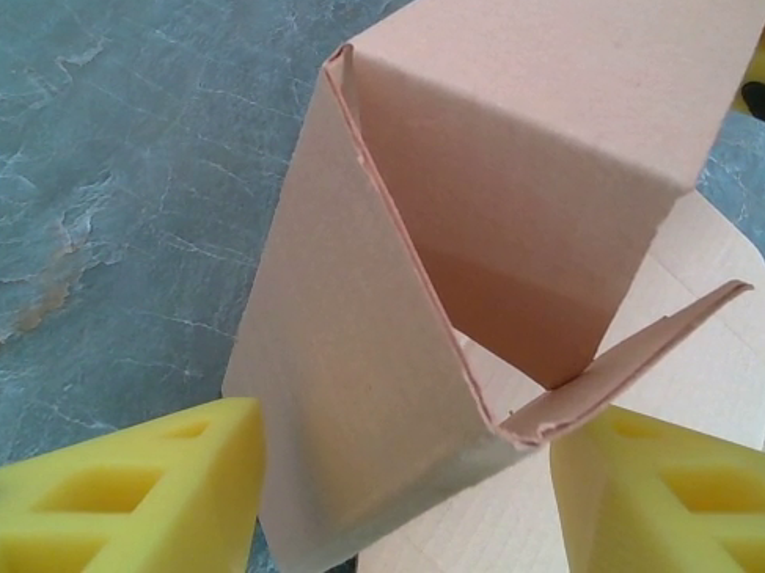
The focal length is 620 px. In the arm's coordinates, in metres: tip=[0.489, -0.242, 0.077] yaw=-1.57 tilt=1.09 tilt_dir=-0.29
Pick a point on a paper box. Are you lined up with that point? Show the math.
Paper box: at (533, 134)
Spot straight below the gripper: (280, 478)
Gap right in the picture ≈ -0.012 m (measured parallel to the ground, though from here the point appears right of the landing spot)
Gap up in the picture ≈ 0.018 m
Picture right, in the arm's axes = (cos(yaw), sin(yaw)) = (cos(-1.57), sin(-1.57)) = (0.001, -1.000)
Picture up, in the arm's axes = (-sin(yaw), cos(yaw)) = (1.000, 0.001)
Move = gap right · picture right + gap up · picture up = -0.012 · (0.001, -1.000) + 0.018 · (1.000, 0.001) = (0.018, 0.012) m
Goal = tip + move = (0.489, -0.242) + (0.018, 0.012) = (0.507, -0.230) m
Distance to move = √(0.018² + 0.012²) = 0.022 m
Lined up (within 0.02 m)? 0.022 ≥ 0.02, so no
